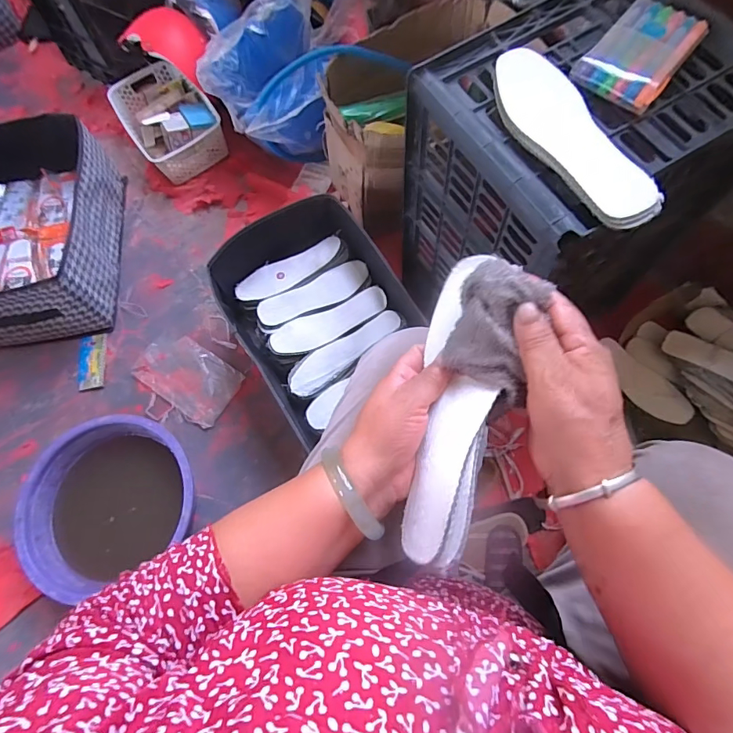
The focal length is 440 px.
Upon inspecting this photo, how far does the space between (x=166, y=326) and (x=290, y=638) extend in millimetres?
841

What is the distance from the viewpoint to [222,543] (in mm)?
297

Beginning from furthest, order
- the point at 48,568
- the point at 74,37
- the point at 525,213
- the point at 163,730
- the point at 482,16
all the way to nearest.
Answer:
the point at 74,37
the point at 482,16
the point at 48,568
the point at 525,213
the point at 163,730

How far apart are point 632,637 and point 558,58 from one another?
1.832 feet

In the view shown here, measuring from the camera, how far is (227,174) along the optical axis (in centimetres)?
106.9

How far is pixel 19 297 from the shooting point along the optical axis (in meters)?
0.795

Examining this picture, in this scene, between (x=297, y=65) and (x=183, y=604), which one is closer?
(x=183, y=604)

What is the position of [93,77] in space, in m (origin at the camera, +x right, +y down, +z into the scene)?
(-0.747, -0.789, 1.204)

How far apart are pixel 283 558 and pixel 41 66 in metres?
1.732

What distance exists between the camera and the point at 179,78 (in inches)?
44.05

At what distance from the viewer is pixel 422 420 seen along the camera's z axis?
318 mm

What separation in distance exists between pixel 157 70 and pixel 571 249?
1150mm

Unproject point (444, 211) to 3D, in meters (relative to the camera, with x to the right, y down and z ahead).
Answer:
(0.109, -0.216, 0.623)

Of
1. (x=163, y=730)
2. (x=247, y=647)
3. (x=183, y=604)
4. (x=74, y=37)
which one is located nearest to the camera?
(x=163, y=730)

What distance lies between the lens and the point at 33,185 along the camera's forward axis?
40.33 inches

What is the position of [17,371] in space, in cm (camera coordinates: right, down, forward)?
(-70.5, 1.1, 88.0)

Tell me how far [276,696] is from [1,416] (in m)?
0.968

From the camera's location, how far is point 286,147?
0.981 metres

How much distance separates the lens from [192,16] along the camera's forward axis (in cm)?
102.0

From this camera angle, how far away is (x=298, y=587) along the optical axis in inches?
10.49

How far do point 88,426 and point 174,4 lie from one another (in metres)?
0.985

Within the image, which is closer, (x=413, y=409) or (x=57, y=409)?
(x=413, y=409)

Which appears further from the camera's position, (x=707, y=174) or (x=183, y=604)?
(x=707, y=174)
